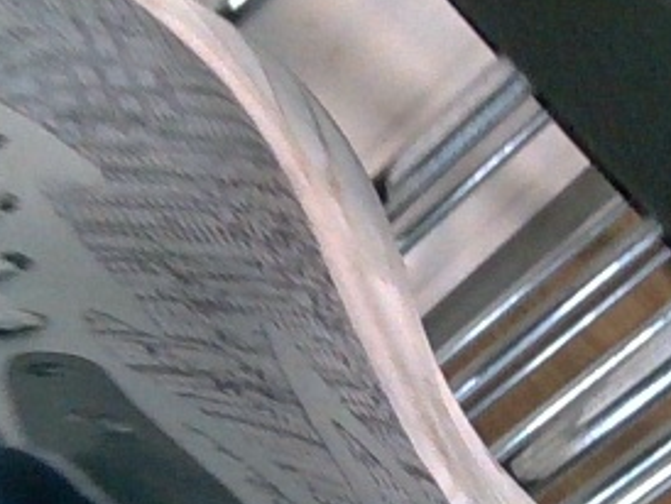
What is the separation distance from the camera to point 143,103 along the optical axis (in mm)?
144

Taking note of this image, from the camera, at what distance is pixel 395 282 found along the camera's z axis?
0.154 metres

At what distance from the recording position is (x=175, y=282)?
12.0cm

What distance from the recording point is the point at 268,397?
105 mm

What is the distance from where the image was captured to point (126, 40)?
14.9cm
